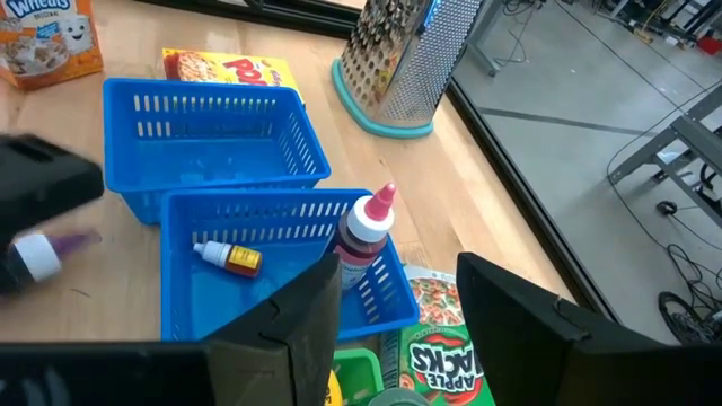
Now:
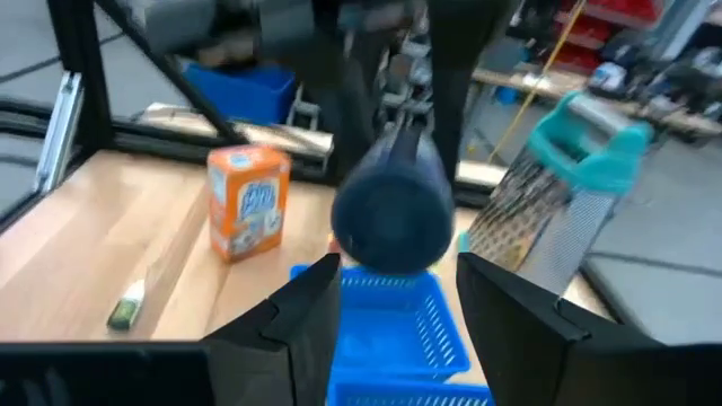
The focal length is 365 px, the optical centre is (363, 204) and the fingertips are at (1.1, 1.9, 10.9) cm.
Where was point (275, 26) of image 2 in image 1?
out of view
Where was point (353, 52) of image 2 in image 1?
out of view
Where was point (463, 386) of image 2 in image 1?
[324, 190]
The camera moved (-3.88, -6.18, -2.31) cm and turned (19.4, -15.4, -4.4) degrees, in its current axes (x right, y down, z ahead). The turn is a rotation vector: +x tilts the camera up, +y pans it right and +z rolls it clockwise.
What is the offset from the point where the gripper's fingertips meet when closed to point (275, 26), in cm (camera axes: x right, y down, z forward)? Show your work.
Match in image 1: out of view, so can't triangulate
Depth ≈ 13.7 cm
Right of the camera = (x - centre x) * depth / focal length = (275 - 363) * 13.7 / 365 = -3.3 cm
Down from the camera = (y - centre y) * depth / focal length = (26 - 204) * 13.7 / 365 = -6.7 cm
Offset = (right, down, depth) - fingertips = (-3.3, -6.7, 13.7) - (1.1, 1.9, 10.9) = (-4.4, -8.6, 2.8) cm
Between the fingers? no
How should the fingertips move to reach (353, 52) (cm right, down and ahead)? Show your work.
Match in image 1: out of view, so can't triangulate
Depth ≈ 14.9 cm
Right of the camera = (x - centre x) * depth / focal length = (353 - 363) * 14.9 / 365 = -0.4 cm
Down from the camera = (y - centre y) * depth / focal length = (52 - 204) * 14.9 / 365 = -6.2 cm
Offset = (right, down, depth) - fingertips = (-0.4, -6.2, 14.9) - (1.1, 1.9, 10.9) = (-1.5, -8.1, 4.0) cm
Between the fingers? no
